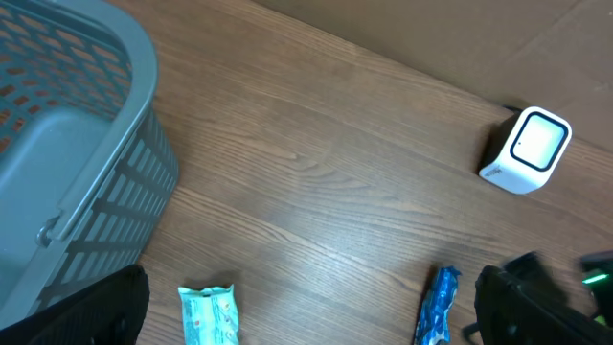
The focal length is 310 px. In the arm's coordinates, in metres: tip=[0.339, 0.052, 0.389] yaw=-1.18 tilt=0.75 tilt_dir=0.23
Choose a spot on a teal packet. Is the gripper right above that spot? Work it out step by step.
Teal packet: pixel (209, 305)
Where the gripper would land: (269, 267)
Gap right in the picture ≈ -0.078 m
Gap up in the picture ≈ -0.049 m
Picture right, in the arm's axes = (cos(yaw), sin(yaw)) = (cos(-1.18), sin(-1.18)) = (0.381, -0.925)
Picture up, in the arm's axes = (-sin(yaw), cos(yaw)) = (0.925, 0.381)
Move = gap right × picture right + gap up × picture up = -0.078 × (0.381, -0.925) + (-0.049) × (0.925, 0.381) = (-0.075, 0.053) m
New position = tip + move = (0.339, 0.052) + (-0.075, 0.053) = (0.264, 0.105) m
Length of the move = √((-0.075)² + 0.053²) = 0.092 m
Lined up (within 0.02 m)? 0.092 ≥ 0.02, so no
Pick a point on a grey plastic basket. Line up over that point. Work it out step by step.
Grey plastic basket: pixel (90, 169)
Where the gripper would land: (269, 267)
Gap right in the picture ≈ -0.134 m
Gap up in the picture ≈ 0.067 m
Picture right, in the arm's axes = (cos(yaw), sin(yaw)) = (cos(-1.18), sin(-1.18)) = (0.381, -0.925)
Picture up, in the arm's axes = (-sin(yaw), cos(yaw)) = (0.925, 0.381)
Move = gap right × picture right + gap up × picture up = -0.134 × (0.381, -0.925) + 0.067 × (0.925, 0.381) = (0.011, 0.149) m
New position = tip + move = (0.339, 0.052) + (0.011, 0.149) = (0.350, 0.201) m
Length of the move = √(0.011² + 0.149²) = 0.149 m
Already lined up (within 0.02 m)? 0.149 ≥ 0.02, so no
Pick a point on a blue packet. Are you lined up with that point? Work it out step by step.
Blue packet: pixel (437, 308)
Where the gripper would land: (269, 267)
Gap right in the picture ≈ 0.244 m
Gap up in the picture ≈ -0.056 m
Picture right, in the arm's axes = (cos(yaw), sin(yaw)) = (cos(-1.18), sin(-1.18)) = (0.381, -0.925)
Picture up, in the arm's axes = (-sin(yaw), cos(yaw)) = (0.925, 0.381)
Move = gap right × picture right + gap up × picture up = 0.244 × (0.381, -0.925) + (-0.056) × (0.925, 0.381) = (0.041, -0.247) m
New position = tip + move = (0.339, 0.052) + (0.041, -0.247) = (0.380, -0.195) m
Length of the move = √(0.041² + (-0.247)²) = 0.250 m
Lined up (within 0.02 m)? 0.250 ≥ 0.02, so no
